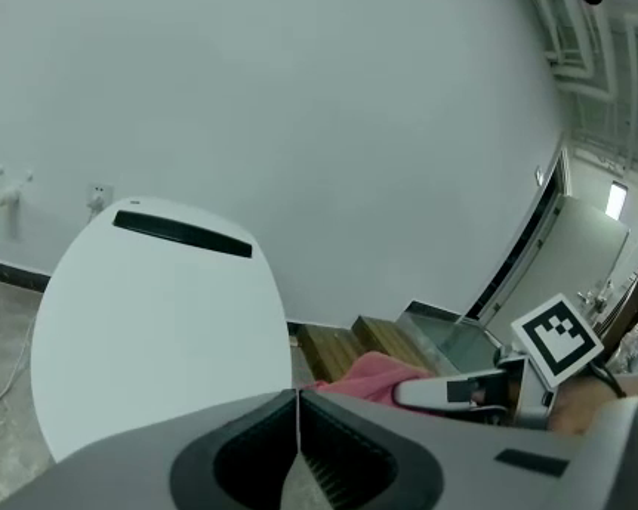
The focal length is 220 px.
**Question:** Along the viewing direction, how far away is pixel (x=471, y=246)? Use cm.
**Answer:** roughly 141 cm

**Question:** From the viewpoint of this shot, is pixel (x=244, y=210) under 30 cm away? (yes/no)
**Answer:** no

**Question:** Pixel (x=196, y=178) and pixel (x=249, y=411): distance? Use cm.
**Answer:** roughly 72 cm

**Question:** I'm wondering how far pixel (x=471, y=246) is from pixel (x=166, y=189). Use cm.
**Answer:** roughly 172 cm

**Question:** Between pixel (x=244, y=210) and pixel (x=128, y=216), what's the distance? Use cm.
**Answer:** roughly 41 cm

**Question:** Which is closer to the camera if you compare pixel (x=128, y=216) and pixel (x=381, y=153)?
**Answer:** pixel (x=128, y=216)

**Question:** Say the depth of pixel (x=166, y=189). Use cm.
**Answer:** roughly 60 cm

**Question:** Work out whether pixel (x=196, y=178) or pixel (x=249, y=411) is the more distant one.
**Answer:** pixel (x=196, y=178)

